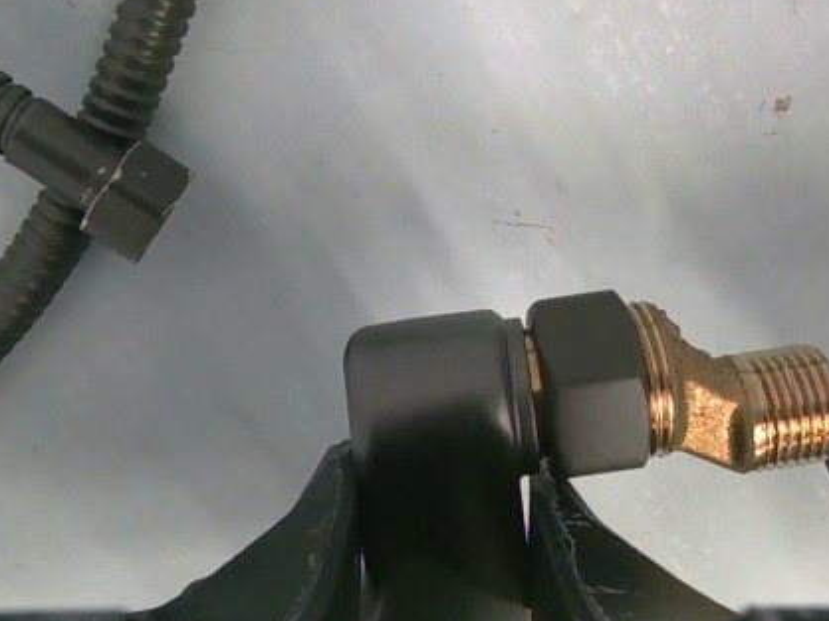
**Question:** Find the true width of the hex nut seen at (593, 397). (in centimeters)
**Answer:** 1.5 cm

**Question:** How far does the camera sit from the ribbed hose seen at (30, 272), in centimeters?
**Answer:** 16.9 cm

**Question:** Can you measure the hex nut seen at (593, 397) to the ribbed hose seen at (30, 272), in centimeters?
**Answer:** 13.0 cm

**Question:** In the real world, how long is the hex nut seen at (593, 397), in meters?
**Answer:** 0.027 m

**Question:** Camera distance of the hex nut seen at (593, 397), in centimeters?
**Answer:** 11.2 cm

